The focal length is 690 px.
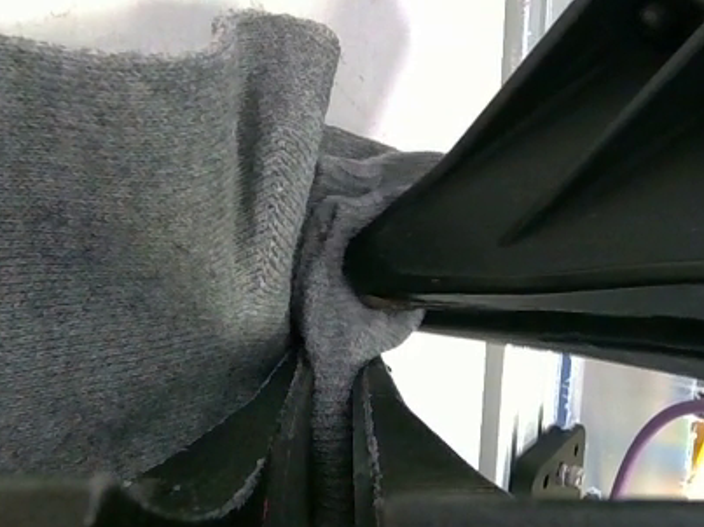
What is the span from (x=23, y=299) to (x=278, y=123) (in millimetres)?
50

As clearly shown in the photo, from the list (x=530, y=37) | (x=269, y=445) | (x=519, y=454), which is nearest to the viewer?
(x=269, y=445)

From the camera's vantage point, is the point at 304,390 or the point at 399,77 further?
the point at 399,77

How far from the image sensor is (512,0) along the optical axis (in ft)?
0.750

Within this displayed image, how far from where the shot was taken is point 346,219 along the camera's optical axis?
0.136 meters

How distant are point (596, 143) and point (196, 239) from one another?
68 millimetres

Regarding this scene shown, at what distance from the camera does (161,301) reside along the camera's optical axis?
0.107m

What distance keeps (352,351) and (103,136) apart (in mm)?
61

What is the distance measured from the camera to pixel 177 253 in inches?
4.22

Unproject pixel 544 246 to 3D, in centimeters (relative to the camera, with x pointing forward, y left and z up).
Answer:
(11.8, -3.3, 0.3)

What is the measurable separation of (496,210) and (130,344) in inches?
2.68

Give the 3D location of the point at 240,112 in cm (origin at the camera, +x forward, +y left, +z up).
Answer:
(11.6, 1.9, 2.5)

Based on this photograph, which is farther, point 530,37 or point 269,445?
point 530,37

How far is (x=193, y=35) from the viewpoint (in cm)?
12.2

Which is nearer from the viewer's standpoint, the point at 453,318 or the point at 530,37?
the point at 453,318

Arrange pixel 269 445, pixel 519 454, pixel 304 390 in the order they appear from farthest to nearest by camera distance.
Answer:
pixel 519 454 → pixel 304 390 → pixel 269 445

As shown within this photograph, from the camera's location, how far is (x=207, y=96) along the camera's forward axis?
105mm

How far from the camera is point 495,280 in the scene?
120 millimetres

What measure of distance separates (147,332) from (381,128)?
0.295 feet

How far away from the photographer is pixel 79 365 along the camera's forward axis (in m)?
0.099

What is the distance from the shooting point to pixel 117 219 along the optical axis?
9.9 cm

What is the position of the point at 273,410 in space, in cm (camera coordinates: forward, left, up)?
(10.3, 1.2, -2.2)

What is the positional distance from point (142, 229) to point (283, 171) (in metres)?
0.029
